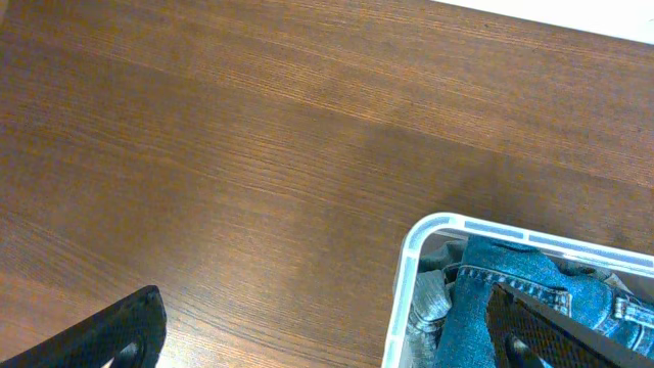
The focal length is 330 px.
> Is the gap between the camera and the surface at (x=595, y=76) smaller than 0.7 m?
Yes.
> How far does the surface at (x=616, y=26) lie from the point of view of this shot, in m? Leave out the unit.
0.35
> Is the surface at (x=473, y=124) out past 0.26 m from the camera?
Yes.
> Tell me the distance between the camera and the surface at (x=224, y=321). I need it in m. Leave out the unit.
0.37
